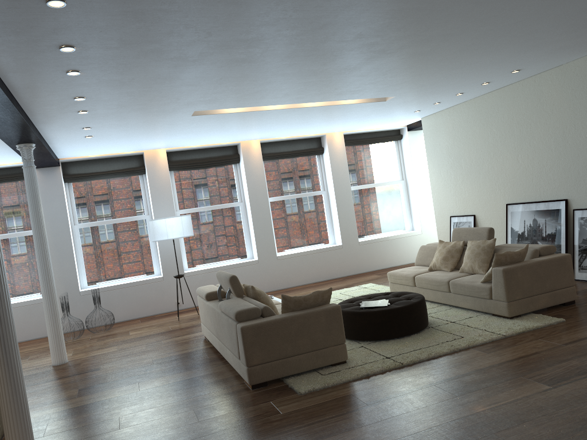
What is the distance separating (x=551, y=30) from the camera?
5238 mm

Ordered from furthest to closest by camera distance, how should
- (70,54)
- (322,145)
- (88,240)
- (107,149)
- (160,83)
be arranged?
(322,145)
(88,240)
(107,149)
(160,83)
(70,54)

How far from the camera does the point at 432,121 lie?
9896 mm

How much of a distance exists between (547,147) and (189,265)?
6546mm

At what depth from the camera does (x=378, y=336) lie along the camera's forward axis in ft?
17.9

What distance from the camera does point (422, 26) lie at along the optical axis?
14.8 feet

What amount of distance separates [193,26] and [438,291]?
15.3ft

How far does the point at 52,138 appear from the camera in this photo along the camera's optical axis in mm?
6984

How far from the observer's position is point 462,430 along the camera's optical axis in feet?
10.7

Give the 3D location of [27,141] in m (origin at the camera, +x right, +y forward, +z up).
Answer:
(-3.34, 6.40, 0.99)

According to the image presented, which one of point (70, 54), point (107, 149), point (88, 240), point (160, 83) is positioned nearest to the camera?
point (70, 54)

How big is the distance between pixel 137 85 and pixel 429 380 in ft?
12.7

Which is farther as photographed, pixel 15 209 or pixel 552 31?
pixel 15 209

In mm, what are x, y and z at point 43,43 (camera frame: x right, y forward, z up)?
(-1787, 3638, 1266)

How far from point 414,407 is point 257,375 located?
1488 mm

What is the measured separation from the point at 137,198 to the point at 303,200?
3346mm

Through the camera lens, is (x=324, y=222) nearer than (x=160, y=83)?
No

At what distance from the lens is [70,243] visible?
8.89m

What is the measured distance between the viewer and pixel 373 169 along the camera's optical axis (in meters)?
11.4

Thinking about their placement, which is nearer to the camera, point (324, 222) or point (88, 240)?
point (88, 240)

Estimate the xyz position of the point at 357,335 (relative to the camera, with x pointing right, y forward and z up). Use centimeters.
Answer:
(70, 555, -126)

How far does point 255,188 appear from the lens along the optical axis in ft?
33.0

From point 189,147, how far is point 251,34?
5795 mm
